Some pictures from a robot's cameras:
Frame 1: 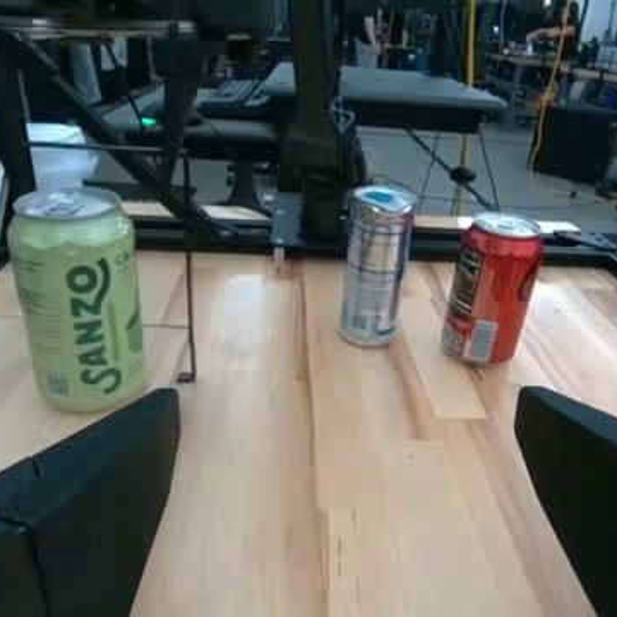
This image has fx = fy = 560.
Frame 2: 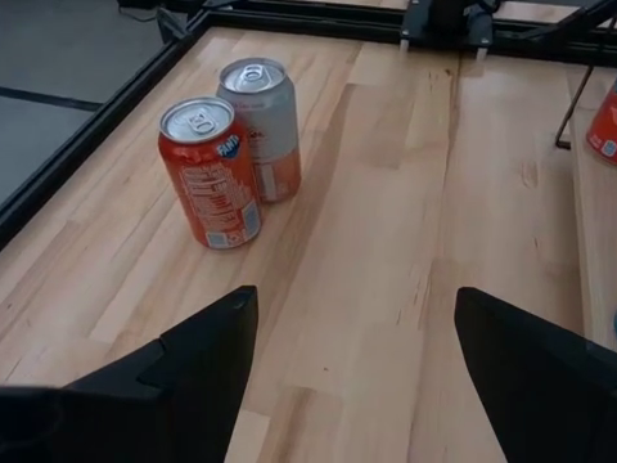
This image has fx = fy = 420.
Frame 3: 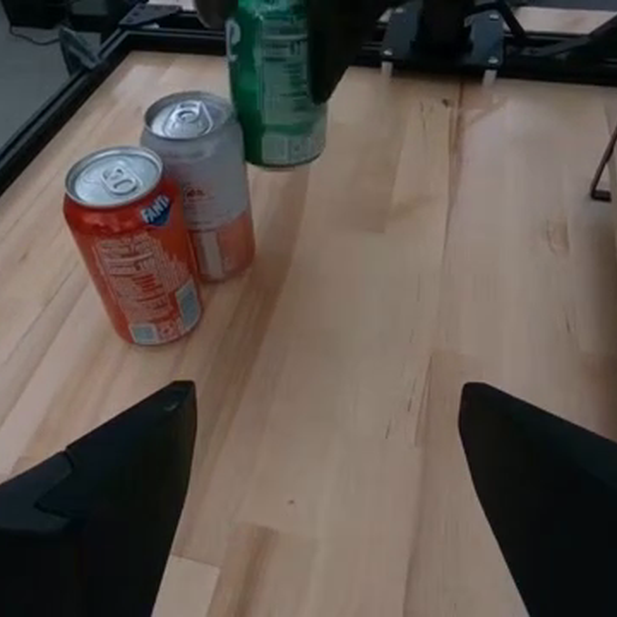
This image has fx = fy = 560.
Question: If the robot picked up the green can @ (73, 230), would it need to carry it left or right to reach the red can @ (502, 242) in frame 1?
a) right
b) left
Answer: a

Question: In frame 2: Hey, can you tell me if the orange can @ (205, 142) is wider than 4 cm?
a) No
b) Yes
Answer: b

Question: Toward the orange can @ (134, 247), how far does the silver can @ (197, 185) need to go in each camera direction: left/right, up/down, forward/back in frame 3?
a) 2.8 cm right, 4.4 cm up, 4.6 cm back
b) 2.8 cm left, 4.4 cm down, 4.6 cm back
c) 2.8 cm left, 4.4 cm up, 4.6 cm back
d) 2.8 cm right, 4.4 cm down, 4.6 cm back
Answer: b

